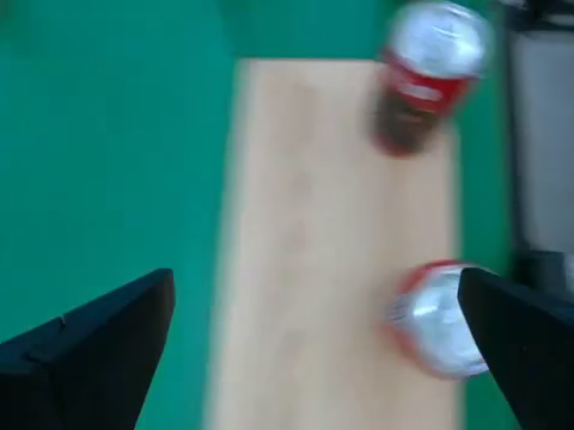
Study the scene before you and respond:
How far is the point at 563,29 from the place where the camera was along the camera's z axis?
1.131 metres

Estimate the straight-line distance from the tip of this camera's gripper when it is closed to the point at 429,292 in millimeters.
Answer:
123

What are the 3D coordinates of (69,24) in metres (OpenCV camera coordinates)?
(-0.282, -0.248, 0.497)

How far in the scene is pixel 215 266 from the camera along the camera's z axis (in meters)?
0.399

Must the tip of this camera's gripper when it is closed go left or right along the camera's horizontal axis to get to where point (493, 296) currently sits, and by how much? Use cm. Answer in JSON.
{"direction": "right", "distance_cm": 4.0}

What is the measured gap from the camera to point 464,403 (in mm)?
325

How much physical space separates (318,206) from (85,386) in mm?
300

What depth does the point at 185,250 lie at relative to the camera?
0.407 m

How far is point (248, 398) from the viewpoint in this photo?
32.4cm

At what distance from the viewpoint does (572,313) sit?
0.076 m

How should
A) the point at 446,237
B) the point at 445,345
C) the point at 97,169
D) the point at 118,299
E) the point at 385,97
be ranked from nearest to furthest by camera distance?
the point at 118,299 → the point at 445,345 → the point at 385,97 → the point at 446,237 → the point at 97,169

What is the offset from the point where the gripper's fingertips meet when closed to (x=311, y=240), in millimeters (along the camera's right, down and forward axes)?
(13, 3, 241)

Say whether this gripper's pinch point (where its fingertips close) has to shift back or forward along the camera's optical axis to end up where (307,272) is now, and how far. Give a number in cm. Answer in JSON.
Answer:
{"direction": "forward", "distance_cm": 23.4}

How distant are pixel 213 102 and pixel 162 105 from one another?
0.062m

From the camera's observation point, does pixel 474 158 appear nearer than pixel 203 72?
Yes

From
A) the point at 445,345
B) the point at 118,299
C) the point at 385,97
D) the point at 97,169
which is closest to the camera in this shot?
the point at 118,299

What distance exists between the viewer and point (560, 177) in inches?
41.36

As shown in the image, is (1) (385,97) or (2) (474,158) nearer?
(1) (385,97)

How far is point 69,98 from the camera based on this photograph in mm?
467

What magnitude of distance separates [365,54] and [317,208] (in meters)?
0.207

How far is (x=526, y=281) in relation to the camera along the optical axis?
340 mm

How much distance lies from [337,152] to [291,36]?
0.602 feet

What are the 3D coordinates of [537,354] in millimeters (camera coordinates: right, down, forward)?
(51, 29, 79)

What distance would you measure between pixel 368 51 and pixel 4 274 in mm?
478

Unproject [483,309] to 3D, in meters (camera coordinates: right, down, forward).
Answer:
(0.049, 0.024, 0.096)

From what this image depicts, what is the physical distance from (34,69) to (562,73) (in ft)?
4.205

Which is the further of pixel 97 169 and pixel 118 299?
pixel 97 169
